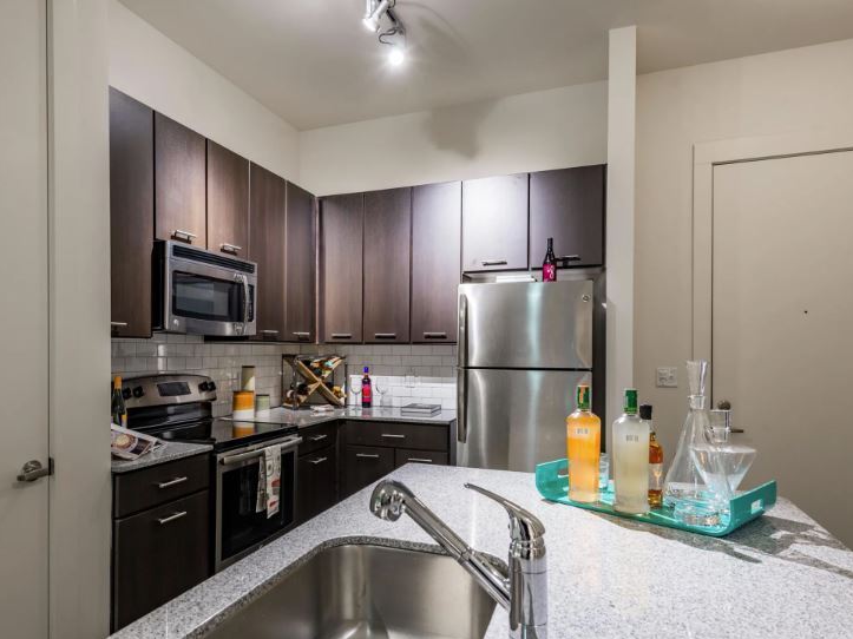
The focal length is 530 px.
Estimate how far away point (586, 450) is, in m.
1.312
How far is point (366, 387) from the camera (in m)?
3.664
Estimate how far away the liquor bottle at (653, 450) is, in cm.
131.5
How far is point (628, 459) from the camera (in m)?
1.210
